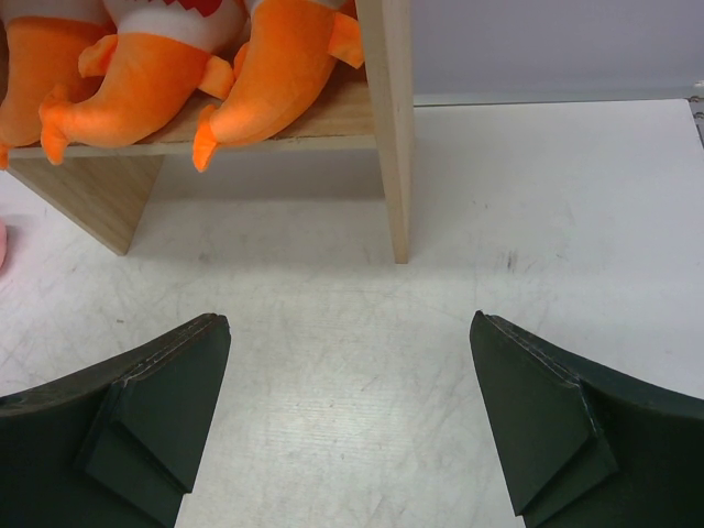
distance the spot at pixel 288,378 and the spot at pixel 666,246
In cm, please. ~44.1 cm
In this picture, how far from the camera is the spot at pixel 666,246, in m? ~0.474 m
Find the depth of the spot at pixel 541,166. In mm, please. ~549 mm
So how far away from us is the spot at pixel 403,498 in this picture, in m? ~0.403 m
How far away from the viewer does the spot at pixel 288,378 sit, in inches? ~18.7 in
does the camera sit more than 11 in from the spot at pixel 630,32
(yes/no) yes
